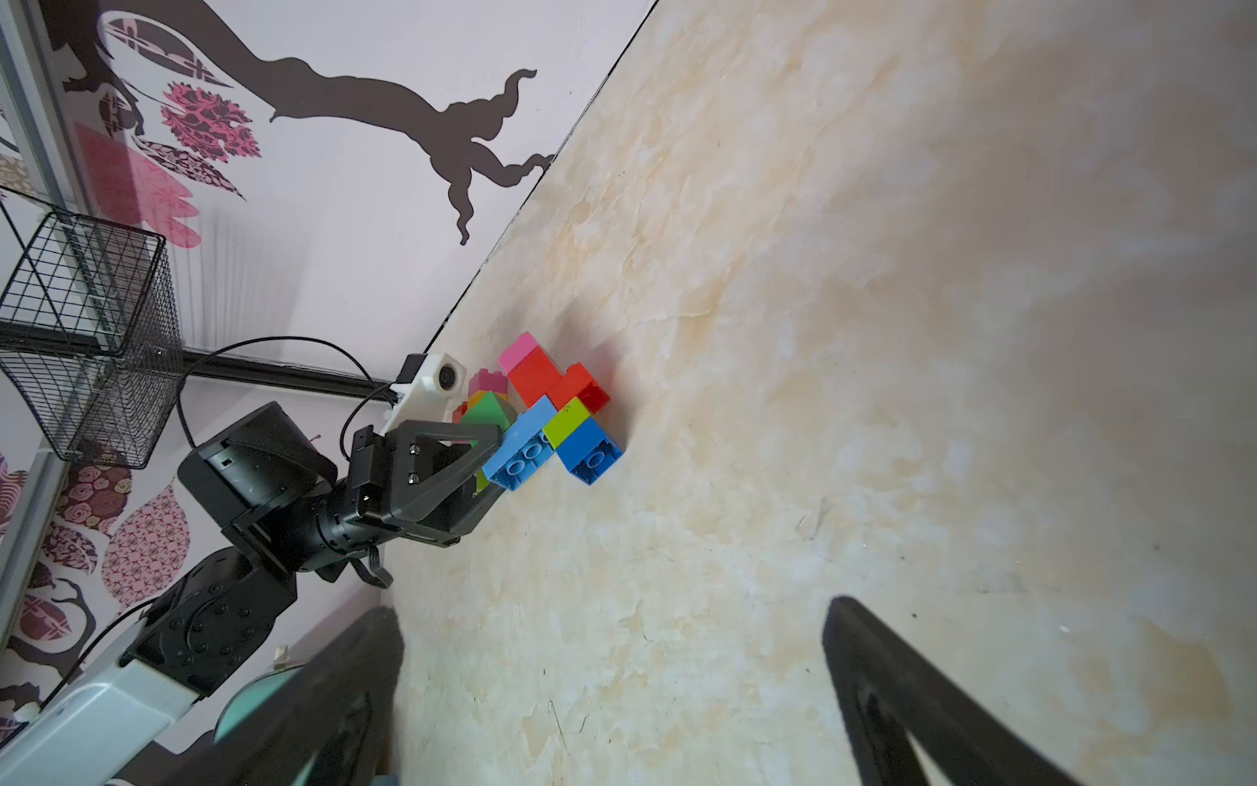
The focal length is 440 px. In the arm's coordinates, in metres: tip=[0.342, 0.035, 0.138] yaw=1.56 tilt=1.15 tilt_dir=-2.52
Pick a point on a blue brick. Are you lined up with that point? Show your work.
Blue brick: pixel (526, 449)
Going straight down, the gripper lands at: (881, 602)
Error right in the image ≈ -0.192 m
Error up in the image ≈ 0.080 m
Image right, in the arm's axes = (cos(yaw), sin(yaw)) = (cos(1.56), sin(1.56)) = (0.011, 1.000)
Image up, in the arm's axes = (-sin(yaw), cos(yaw)) = (-1.000, 0.011)
Move = error right * image right + error up * image up = -0.192 * (0.011, 1.000) + 0.080 * (-1.000, 0.011) = (-0.082, -0.191) m
Goal = tip + move = (0.342, 0.035) + (-0.082, -0.191) = (0.260, -0.156) m
Distance to move = sqrt((-0.082)^2 + (-0.191)^2) = 0.208 m
Lined up (within 0.02 m)? 0.208 >= 0.02, so no
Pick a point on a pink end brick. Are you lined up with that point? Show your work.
Pink end brick: pixel (486, 380)
Going straight down, the gripper lands at: (881, 602)
Error right in the image ≈ -0.347 m
Error up in the image ≈ 0.178 m
Image right, in the arm's axes = (cos(yaw), sin(yaw)) = (cos(1.56), sin(1.56)) = (0.011, 1.000)
Image up, in the arm's axes = (-sin(yaw), cos(yaw)) = (-1.000, 0.011)
Move = error right * image right + error up * image up = -0.347 * (0.011, 1.000) + 0.178 * (-1.000, 0.011) = (-0.182, -0.345) m
Goal = tip + move = (0.342, 0.035) + (-0.182, -0.345) = (0.160, -0.310) m
Distance to move = sqrt((-0.182)^2 + (-0.345)^2) = 0.390 m
Lined up (within 0.02 m)? 0.390 >= 0.02, so no
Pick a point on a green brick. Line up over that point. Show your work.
Green brick: pixel (573, 413)
Going straight down, the gripper lands at: (881, 602)
Error right in the image ≈ -0.156 m
Error up in the image ≈ 0.098 m
Image right, in the arm's axes = (cos(yaw), sin(yaw)) = (cos(1.56), sin(1.56)) = (0.011, 1.000)
Image up, in the arm's axes = (-sin(yaw), cos(yaw)) = (-1.000, 0.011)
Move = error right * image right + error up * image up = -0.156 * (0.011, 1.000) + 0.098 * (-1.000, 0.011) = (-0.100, -0.155) m
Goal = tip + move = (0.342, 0.035) + (-0.100, -0.155) = (0.242, -0.120) m
Distance to move = sqrt((-0.100)^2 + (-0.155)^2) = 0.184 m
Lined up before moving (within 0.02 m)? 0.184 >= 0.02, so no
